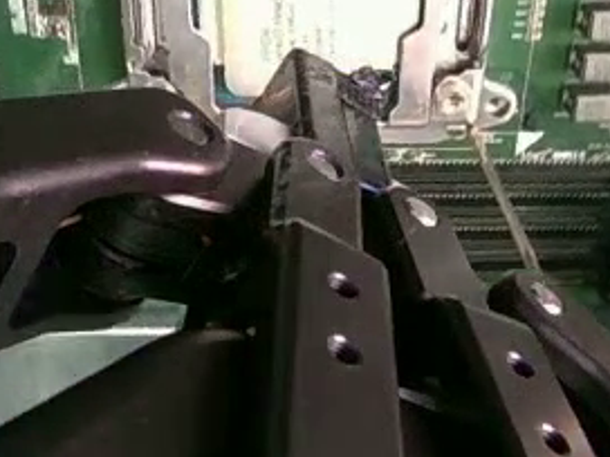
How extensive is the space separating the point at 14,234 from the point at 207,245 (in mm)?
28

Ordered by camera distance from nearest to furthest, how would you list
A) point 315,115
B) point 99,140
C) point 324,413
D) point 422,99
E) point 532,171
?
point 324,413
point 99,140
point 315,115
point 422,99
point 532,171

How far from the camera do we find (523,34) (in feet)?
0.679

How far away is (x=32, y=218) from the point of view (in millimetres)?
90

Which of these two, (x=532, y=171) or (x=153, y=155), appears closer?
(x=153, y=155)

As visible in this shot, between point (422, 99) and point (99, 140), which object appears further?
point (422, 99)

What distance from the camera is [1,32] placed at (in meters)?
0.202

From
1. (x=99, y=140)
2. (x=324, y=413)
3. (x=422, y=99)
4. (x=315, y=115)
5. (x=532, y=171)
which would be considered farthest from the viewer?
(x=532, y=171)

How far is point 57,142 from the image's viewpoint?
94 millimetres

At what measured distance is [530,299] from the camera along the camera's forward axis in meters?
0.120

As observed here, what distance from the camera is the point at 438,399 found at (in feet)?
0.322

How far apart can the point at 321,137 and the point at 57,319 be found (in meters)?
0.051

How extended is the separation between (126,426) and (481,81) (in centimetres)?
15.6

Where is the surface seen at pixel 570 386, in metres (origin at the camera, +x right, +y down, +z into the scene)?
(0.032, 0.019, 0.112)

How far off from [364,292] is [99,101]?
39mm

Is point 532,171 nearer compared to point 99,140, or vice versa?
point 99,140

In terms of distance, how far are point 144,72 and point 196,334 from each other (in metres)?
0.127

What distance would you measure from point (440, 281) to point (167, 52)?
0.112 meters

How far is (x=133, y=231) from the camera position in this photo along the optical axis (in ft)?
0.346

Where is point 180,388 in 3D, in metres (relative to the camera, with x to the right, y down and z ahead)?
(-0.011, 0.014, 0.081)

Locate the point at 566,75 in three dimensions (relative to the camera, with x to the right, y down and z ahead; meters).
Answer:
(0.062, -0.037, 0.214)

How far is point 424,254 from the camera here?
11.8 cm

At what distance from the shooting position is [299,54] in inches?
6.20
